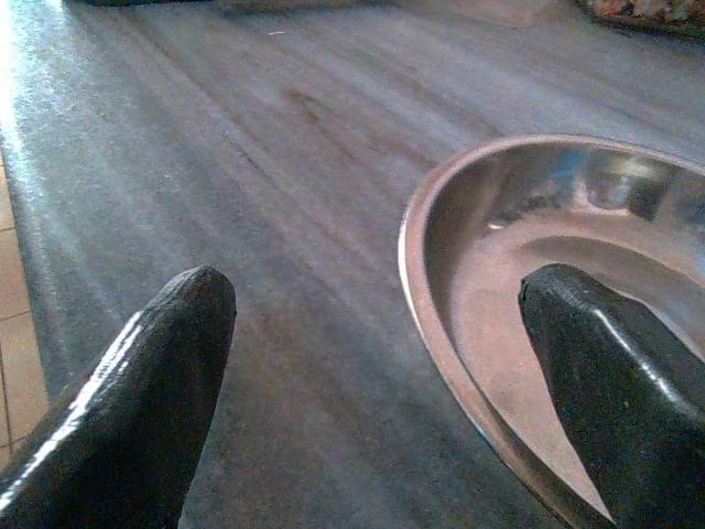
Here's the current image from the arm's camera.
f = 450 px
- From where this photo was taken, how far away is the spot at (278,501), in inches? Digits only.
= 3.4
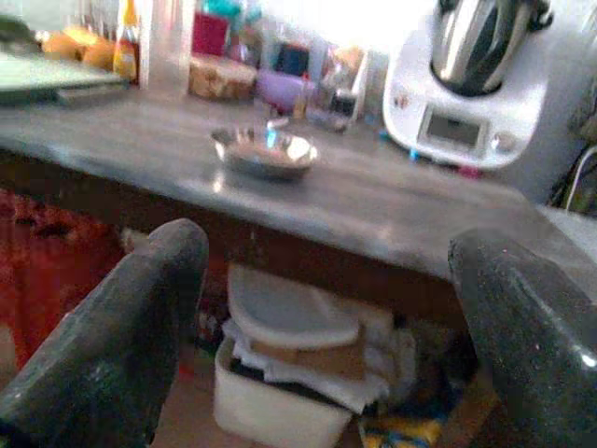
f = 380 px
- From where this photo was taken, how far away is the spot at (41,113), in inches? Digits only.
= 18.3
